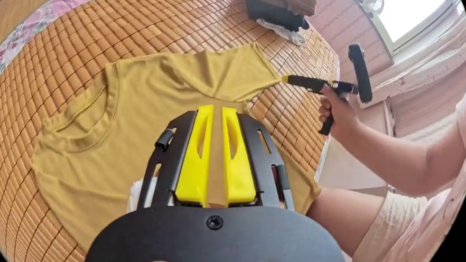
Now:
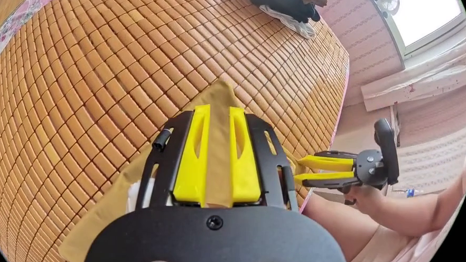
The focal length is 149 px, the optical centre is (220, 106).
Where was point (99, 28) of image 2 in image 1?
[122, 40]
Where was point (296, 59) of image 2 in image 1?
[291, 64]
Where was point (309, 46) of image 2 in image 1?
[301, 52]
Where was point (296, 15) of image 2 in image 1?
[288, 25]
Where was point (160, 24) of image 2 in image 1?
[177, 38]
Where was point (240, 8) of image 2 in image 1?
[240, 22]
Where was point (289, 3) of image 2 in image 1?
[282, 16]
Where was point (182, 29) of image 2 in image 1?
[195, 42]
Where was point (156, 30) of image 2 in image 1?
[174, 43]
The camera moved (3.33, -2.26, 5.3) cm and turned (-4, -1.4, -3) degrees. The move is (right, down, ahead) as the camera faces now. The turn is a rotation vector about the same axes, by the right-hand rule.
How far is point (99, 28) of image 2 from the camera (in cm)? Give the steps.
In image 1: (122, 40)
Lens distortion: too large to triangulate
Depth by eye ≈ 20.5 cm
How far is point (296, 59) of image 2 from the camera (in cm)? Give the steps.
In image 1: (291, 64)
Lens distortion: too large to triangulate
Depth by eye ≈ 38.6 cm
